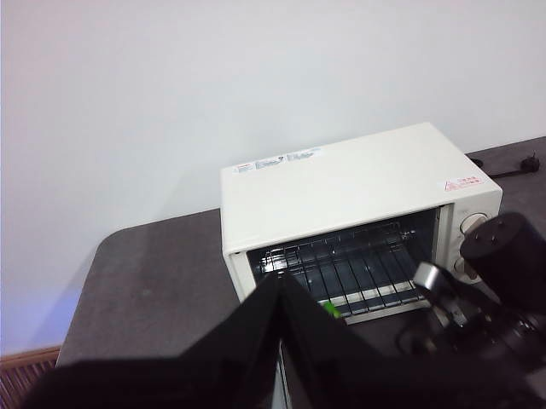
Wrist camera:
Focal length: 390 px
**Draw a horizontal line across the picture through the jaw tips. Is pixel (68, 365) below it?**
yes

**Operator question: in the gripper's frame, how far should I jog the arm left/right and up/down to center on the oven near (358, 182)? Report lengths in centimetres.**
right: 11.0 cm, down: 9.0 cm

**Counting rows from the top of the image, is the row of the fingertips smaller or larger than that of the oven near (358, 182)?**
larger

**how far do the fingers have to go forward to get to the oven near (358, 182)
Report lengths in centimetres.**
~41.6 cm

